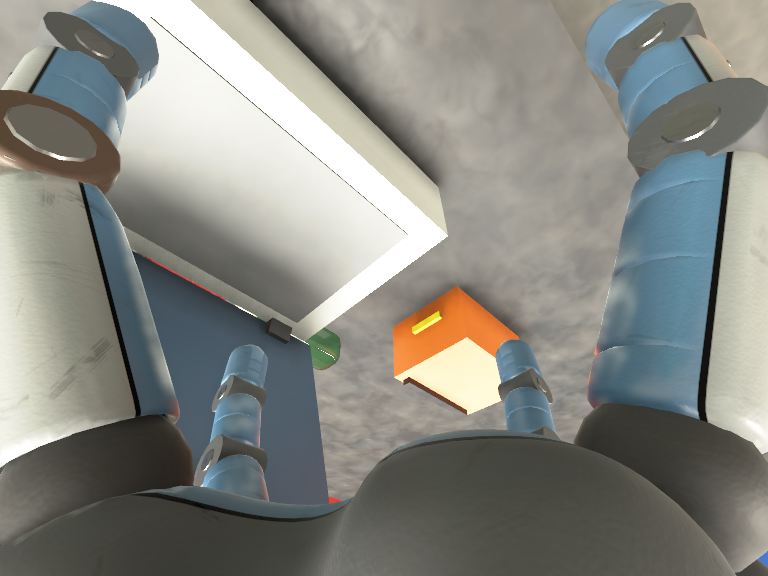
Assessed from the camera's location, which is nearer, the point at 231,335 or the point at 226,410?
the point at 226,410

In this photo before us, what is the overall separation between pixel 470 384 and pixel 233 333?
0.947ft

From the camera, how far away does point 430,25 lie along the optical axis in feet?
0.91

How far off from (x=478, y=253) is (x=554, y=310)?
15.0cm

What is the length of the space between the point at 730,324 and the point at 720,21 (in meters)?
1.42

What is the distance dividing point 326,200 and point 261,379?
0.14m

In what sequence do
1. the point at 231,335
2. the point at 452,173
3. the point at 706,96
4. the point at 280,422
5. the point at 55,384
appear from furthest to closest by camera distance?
the point at 452,173, the point at 231,335, the point at 280,422, the point at 706,96, the point at 55,384

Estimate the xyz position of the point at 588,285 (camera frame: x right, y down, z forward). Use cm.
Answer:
(25.1, -0.3, 46.2)

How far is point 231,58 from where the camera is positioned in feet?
0.73

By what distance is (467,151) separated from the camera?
0.34 m

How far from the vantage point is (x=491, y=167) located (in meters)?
0.35

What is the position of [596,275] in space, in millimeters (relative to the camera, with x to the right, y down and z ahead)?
(254, -15, 450)

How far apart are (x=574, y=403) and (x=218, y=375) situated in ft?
2.00

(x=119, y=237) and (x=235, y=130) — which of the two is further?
(x=235, y=130)

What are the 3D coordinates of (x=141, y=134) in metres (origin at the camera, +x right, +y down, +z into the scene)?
(-0.163, -0.103, 0.253)

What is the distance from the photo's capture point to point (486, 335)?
44.8cm

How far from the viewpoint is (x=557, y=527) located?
28 mm

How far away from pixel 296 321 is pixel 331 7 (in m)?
0.27

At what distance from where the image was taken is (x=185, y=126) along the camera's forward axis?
0.818 feet

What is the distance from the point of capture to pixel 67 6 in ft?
0.89

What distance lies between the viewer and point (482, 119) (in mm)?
325

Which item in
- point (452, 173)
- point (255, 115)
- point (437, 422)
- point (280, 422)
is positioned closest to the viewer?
point (255, 115)

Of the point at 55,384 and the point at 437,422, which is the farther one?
the point at 437,422
